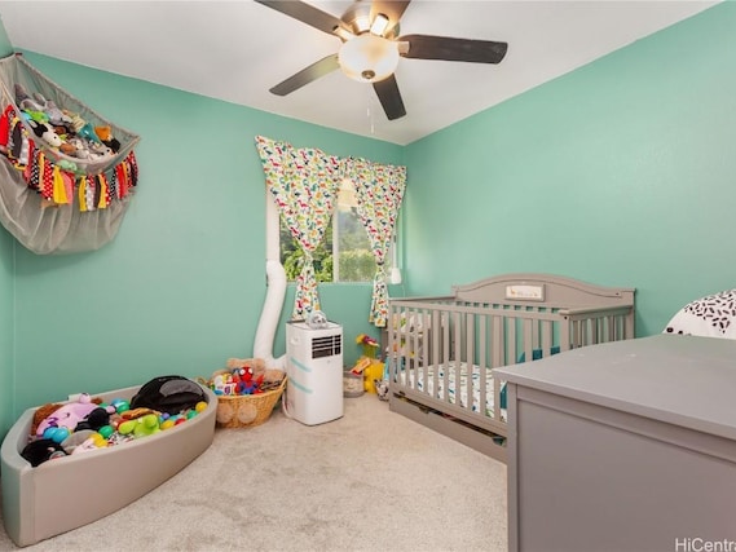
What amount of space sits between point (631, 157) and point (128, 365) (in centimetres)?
352

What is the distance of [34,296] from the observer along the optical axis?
7.14ft

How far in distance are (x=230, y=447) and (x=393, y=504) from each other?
110 centimetres

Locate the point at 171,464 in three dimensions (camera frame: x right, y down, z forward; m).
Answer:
(-1.00, 0.96, 1.80)

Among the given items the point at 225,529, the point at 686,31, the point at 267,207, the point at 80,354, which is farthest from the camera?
the point at 267,207

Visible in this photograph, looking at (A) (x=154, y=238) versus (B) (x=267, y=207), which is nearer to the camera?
(A) (x=154, y=238)

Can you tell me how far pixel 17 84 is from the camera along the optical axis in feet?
6.26

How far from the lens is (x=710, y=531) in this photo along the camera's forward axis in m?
0.54

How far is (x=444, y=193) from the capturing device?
3.42 meters

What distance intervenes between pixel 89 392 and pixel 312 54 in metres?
2.60

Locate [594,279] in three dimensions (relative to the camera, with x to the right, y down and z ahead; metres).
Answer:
(1.48, 0.03, 2.34)

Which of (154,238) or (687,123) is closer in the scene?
(687,123)

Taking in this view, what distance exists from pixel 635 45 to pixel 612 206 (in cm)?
93

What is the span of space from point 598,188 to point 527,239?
0.58 metres

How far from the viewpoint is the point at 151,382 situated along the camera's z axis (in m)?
2.26

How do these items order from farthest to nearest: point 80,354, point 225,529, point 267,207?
point 267,207 > point 80,354 > point 225,529

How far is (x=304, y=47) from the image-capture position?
2138 millimetres

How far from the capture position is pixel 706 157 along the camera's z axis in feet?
6.16

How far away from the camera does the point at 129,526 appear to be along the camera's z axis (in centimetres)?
148

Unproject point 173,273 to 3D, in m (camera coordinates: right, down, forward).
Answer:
(-1.44, -0.02, 2.63)

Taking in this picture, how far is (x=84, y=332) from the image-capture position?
231 cm

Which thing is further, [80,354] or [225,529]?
[80,354]

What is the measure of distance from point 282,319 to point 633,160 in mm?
2752
